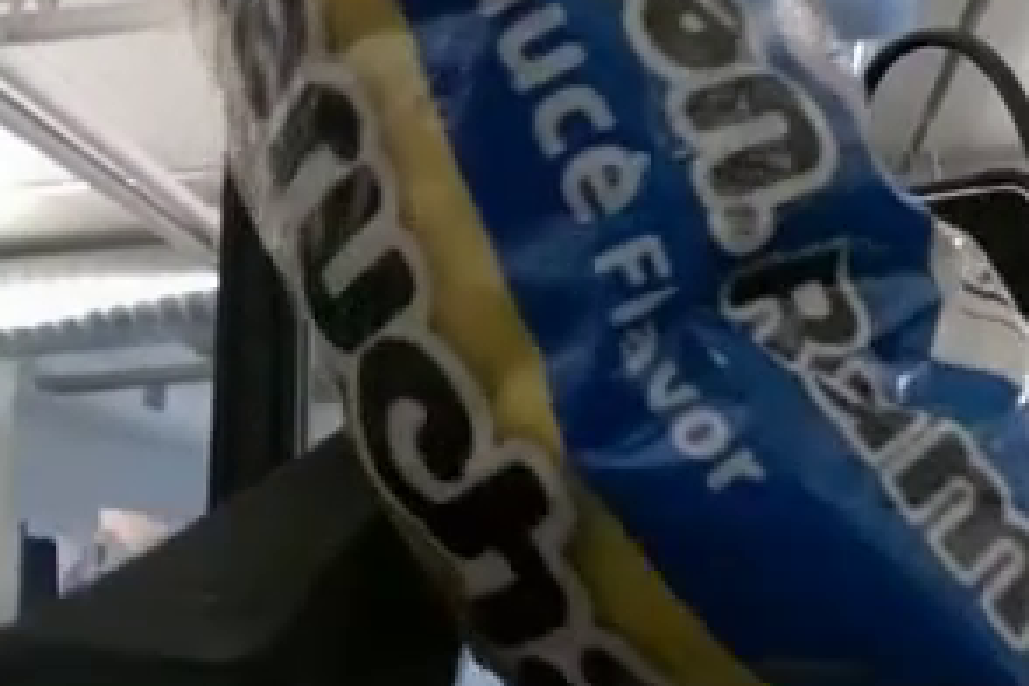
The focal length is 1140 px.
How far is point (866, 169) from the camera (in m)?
0.070
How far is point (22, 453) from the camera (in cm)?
492.5
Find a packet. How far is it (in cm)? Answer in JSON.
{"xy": [715, 418], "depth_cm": 6.3}
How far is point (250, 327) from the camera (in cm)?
51.1
